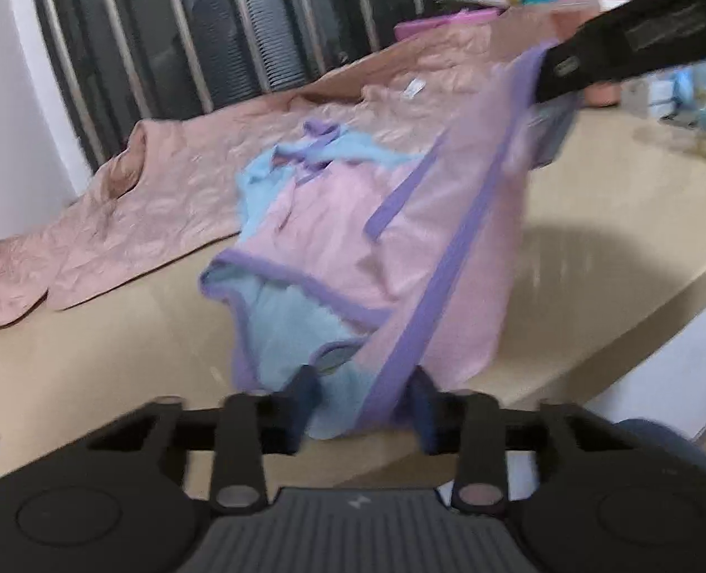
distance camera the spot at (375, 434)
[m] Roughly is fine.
It's roughly 0.17 m from the lens.

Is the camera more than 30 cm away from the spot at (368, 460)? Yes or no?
No.

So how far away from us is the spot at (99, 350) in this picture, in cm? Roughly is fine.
Approximately 27 cm.

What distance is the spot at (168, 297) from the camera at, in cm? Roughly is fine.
Depth: 31 cm.

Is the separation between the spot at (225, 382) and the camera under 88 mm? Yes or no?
No.

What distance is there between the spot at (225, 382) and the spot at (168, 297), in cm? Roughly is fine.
About 13 cm, straight-line.

